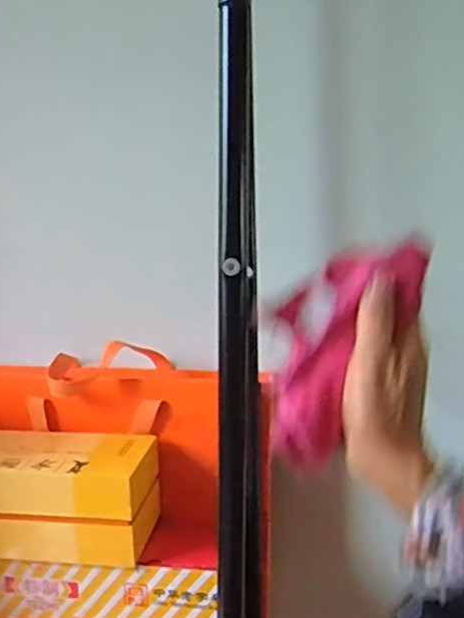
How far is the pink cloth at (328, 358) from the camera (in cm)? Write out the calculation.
Edge pixels: (417, 236), (286, 460)
Physical size ≈ 16.9 cm
Size in the image = √((417 − 286)² + (460 − 236)²) = 259 px
Focal length ≈ 620 px
Depth = focal length × physical size ÷ size in the image = 620 × 16.9 ÷ 259 = 40.5 cm
